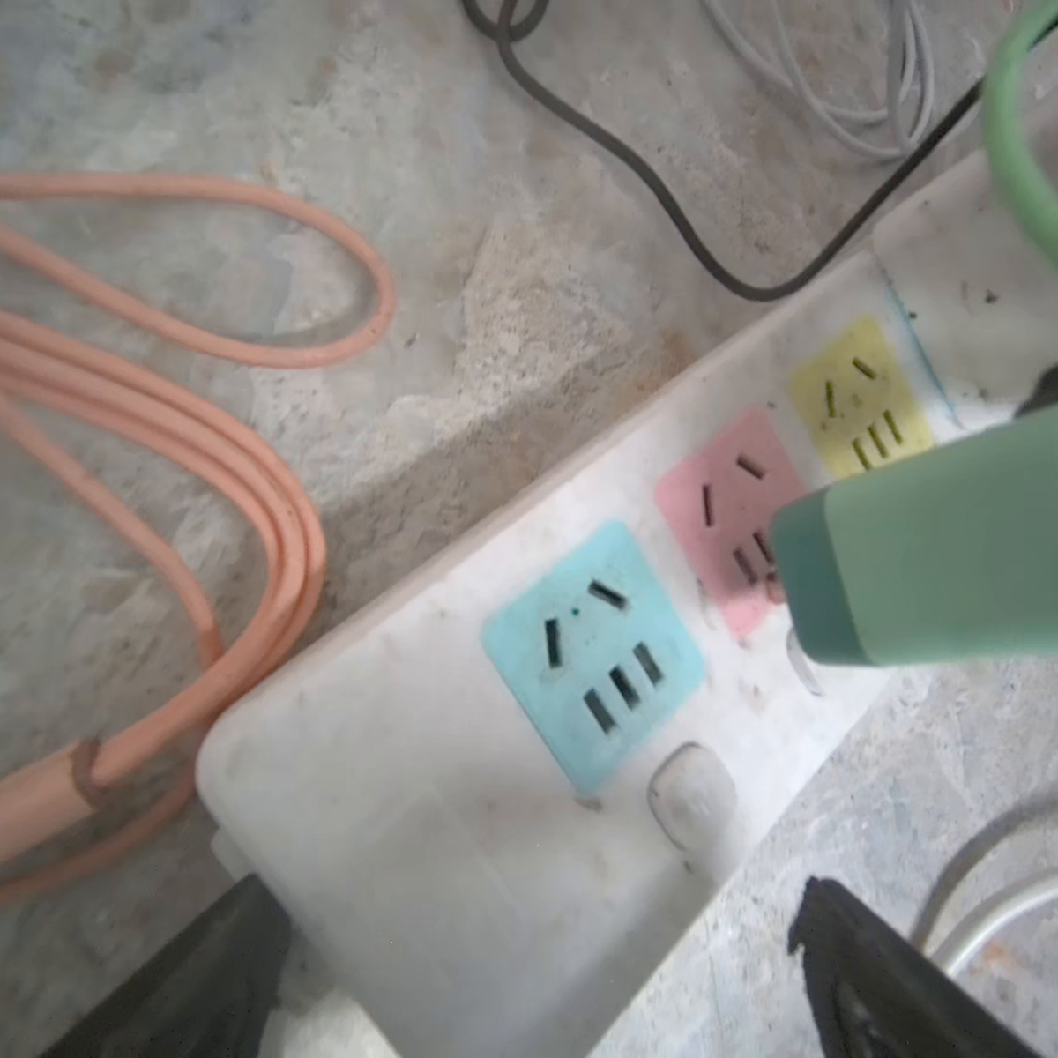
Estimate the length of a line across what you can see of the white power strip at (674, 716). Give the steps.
Real size: about 7.6 cm
Edge pixels: (515, 501), (762, 836)
Size in the image = sqrt((762 - 515)^2 + (836 - 501)^2) = 416 px
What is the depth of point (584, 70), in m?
0.152
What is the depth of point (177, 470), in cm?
11.0
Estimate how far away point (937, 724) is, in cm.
17.9
